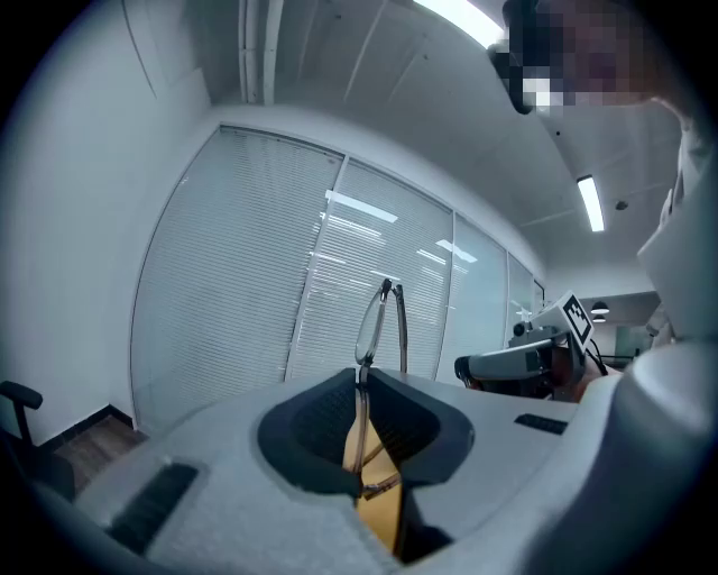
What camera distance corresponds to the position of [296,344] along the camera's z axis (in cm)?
88.8

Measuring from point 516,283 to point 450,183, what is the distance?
1.562 m

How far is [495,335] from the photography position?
1.492m

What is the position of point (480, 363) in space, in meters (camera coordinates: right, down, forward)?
(0.113, 0.071, 0.130)

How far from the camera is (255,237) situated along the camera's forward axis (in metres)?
0.862

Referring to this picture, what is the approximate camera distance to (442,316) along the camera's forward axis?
1.246 metres

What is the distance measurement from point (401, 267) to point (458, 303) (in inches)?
24.99

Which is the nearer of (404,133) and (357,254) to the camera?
(357,254)

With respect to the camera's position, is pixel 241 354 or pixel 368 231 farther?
pixel 368 231

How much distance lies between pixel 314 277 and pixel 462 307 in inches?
48.66

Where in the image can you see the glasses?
(376, 319)

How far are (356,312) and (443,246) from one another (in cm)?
93.9

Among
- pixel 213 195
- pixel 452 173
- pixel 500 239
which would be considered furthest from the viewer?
pixel 500 239

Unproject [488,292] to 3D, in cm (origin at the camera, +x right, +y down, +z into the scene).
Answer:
(132.9, 5.7, 150.0)

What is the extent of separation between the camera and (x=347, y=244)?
104.5cm

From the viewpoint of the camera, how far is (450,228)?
4.543ft

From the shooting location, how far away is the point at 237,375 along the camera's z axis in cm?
76.0

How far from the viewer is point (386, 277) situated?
3.643 ft
